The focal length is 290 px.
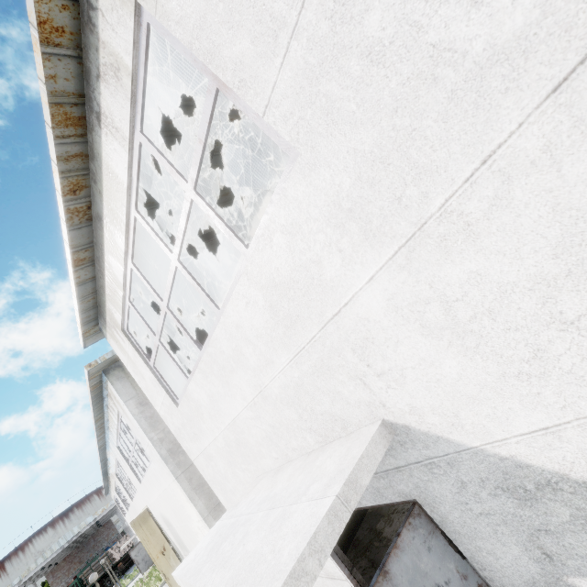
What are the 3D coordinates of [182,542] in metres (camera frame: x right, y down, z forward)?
(-4.63, 10.35, 12.20)

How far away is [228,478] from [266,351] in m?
3.80

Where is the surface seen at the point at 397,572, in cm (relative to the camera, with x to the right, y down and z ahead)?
(82, 220, 231)

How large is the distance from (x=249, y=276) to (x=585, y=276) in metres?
2.37

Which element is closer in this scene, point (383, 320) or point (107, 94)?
point (383, 320)

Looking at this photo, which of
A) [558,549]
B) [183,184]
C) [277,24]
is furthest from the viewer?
[183,184]

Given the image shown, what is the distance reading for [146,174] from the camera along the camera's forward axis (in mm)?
5156

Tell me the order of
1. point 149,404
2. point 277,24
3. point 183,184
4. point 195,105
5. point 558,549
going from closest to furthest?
point 277,24
point 558,549
point 183,184
point 195,105
point 149,404

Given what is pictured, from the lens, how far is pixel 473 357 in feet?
6.00

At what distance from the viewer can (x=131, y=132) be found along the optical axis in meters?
3.31

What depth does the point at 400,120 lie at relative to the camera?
5.25ft

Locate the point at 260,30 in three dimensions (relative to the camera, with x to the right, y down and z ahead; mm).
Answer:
(-217, -1706, 1905)

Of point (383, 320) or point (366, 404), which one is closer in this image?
point (383, 320)

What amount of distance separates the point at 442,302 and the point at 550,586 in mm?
2249

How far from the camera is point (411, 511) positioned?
258 centimetres

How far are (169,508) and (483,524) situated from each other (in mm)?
12447

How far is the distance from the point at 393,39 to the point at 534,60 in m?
0.65

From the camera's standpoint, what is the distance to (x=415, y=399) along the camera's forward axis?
2.22 metres

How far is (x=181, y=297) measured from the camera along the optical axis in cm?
886

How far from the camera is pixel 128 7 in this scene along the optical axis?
2.57 metres

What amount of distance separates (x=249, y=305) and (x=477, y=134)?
92.2 inches

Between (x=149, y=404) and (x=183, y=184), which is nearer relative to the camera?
(x=183, y=184)

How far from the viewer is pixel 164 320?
192 inches
